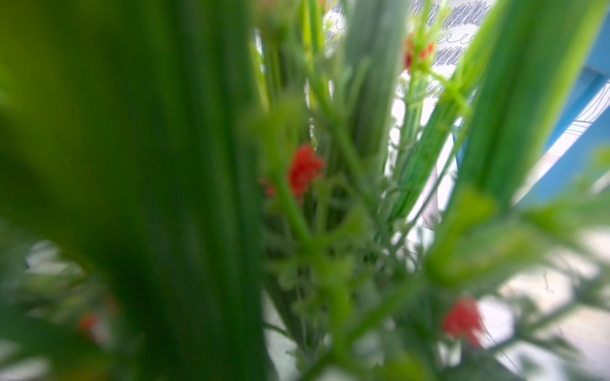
Can you tell how far the point at [216, 345] is from the camera?
Options: 7 cm | 21 cm | 12 cm
7 cm
Depth to the point at [416, 340], please.
Options: 11 cm | 7 cm | 3 cm | 4 cm
7 cm
Work out how far the point at [193, 339] is from the camera's viewpoint.
Options: 1 cm | 6 cm | 4 cm | 2 cm
6 cm
Measure how far the point at [185, 354] and the point at [405, 328] are from each other.
Options: 7 cm | 13 cm | 24 cm
7 cm
Please estimate how far the point at [193, 339] lies from the point at [401, 318].
Options: 20 cm | 11 cm | 7 cm
7 cm
How far does the camera sit from the point at [401, 318]?
Options: 7 cm | 13 cm | 44 cm | 24 cm
7 cm
